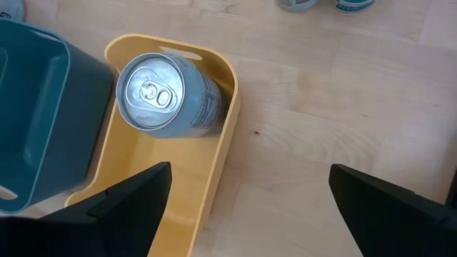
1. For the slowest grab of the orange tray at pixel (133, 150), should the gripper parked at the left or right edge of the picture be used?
right
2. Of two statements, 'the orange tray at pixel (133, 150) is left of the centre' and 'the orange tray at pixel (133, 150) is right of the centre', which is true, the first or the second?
the first
